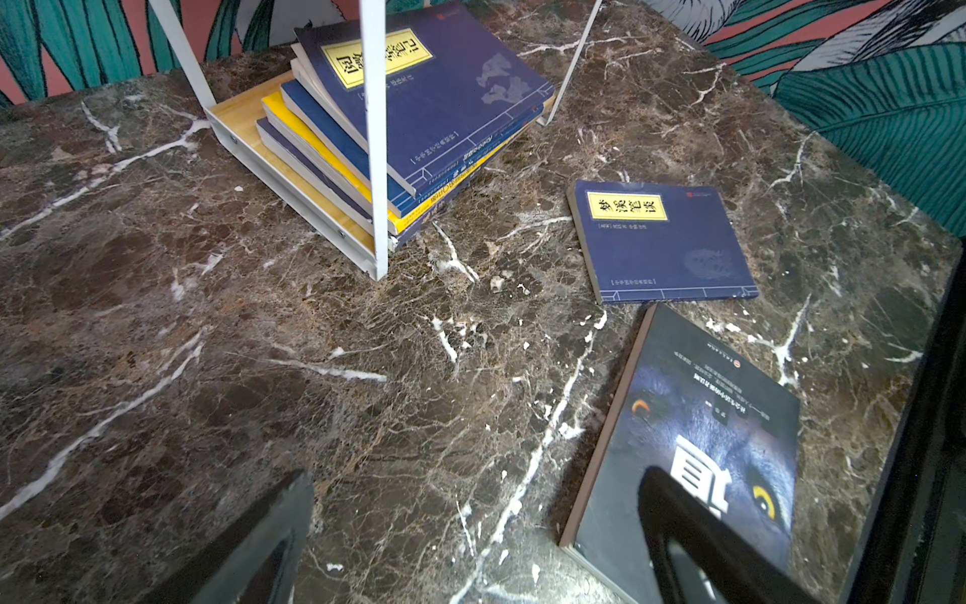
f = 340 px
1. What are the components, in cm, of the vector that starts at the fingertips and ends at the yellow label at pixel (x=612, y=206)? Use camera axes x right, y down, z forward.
(15.1, -13.7, 27.1)
